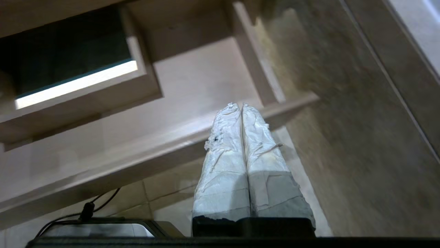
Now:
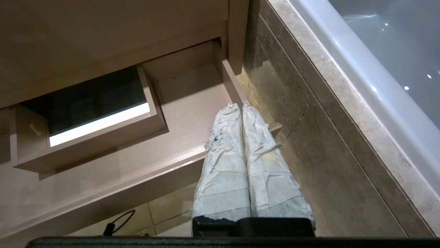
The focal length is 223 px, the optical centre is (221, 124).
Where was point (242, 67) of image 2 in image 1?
[258, 18]
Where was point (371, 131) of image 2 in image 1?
out of view
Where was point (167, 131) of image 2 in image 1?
[161, 96]
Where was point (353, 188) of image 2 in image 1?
[411, 187]
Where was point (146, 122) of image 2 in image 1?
[134, 84]
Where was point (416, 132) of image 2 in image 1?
out of view
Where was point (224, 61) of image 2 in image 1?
[237, 5]
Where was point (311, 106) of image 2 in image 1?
[364, 70]
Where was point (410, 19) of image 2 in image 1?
out of view
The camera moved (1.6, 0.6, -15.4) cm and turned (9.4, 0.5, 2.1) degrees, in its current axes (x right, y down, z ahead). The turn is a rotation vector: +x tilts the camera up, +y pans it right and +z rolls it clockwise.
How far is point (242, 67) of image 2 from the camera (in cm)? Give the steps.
Same point in image 1: (258, 18)
Lens distortion: small
With the camera's turn undone = (258, 18) rotated by (-9.4, -0.5, -2.1) degrees = (251, 59)
Disparity in x = 251 − 242 = 9 px, too small to triangulate
Estimated depth ≈ 93.8 cm
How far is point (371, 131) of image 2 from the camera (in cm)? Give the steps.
Same point in image 1: out of view, so can't triangulate
Estimated depth ≈ 41.0 cm
